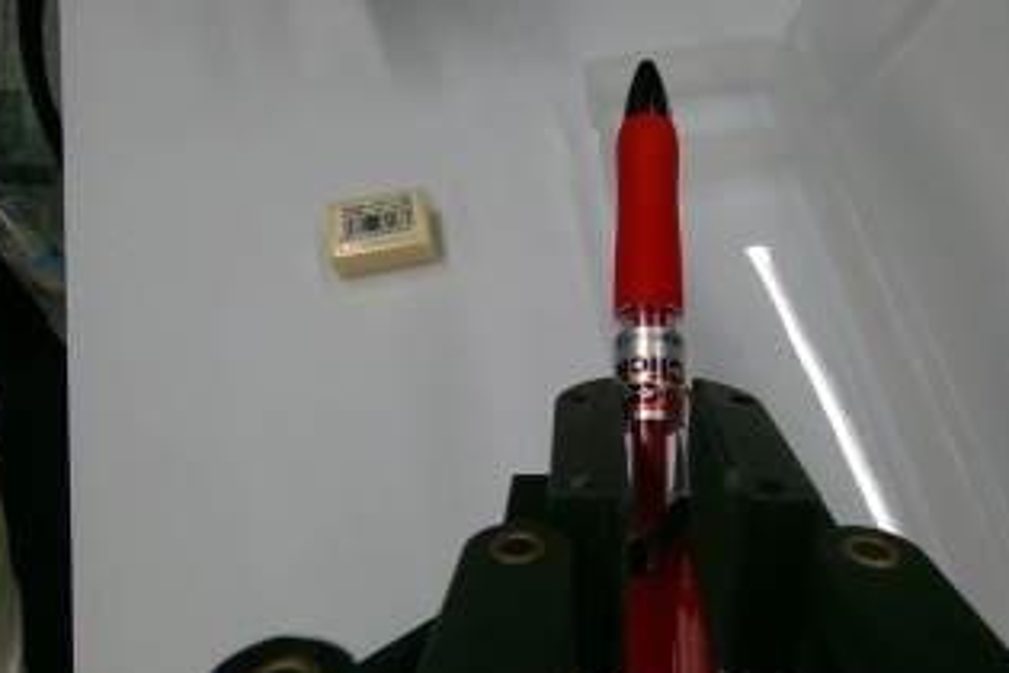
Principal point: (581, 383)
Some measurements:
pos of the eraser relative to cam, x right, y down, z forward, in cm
(-6.3, -4.5, 22.0)
